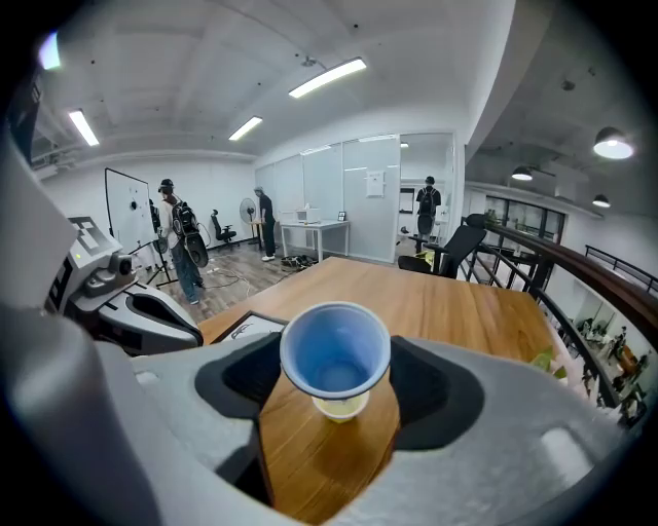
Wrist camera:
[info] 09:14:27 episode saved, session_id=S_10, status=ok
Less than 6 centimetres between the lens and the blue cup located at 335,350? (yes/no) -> no
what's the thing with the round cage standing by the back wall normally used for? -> it's a fan, so it's normally used to move air around and keep people cool.
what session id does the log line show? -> the session id in the log line is S_10.
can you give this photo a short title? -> gripper holding a cup over a wooden table
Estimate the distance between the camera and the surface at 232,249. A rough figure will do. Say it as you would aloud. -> four hundred twenty-five centimetres
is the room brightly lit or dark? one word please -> bright
